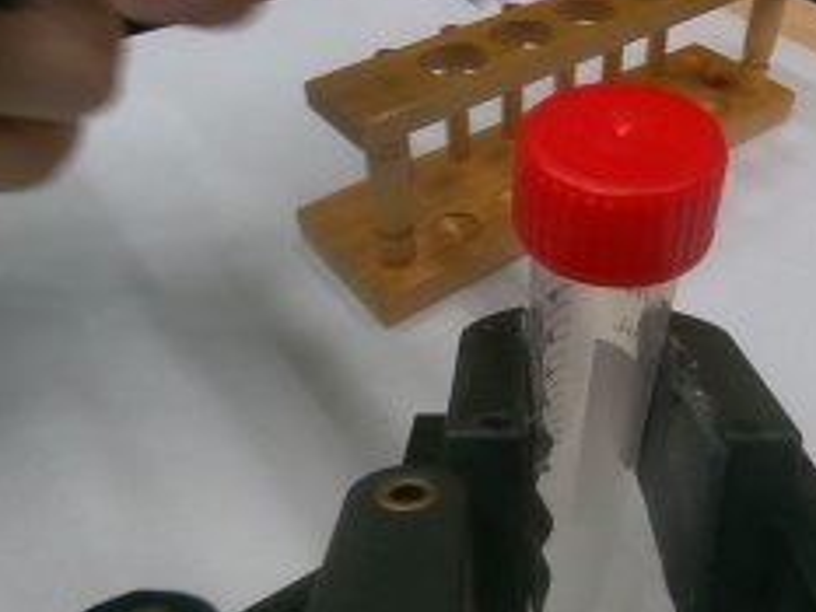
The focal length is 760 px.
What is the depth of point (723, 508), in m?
0.075
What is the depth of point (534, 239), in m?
0.061
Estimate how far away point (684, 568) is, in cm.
8.2
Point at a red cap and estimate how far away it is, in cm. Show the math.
Location: (621, 145)
Endpoints: (516, 185), (719, 185)
Size in the image = 719 − 516 = 203 px
Real size ≈ 1.6 cm
Distance = focal length × real size / size in the image = 760 × 1.6 / 203 = 6.0 cm
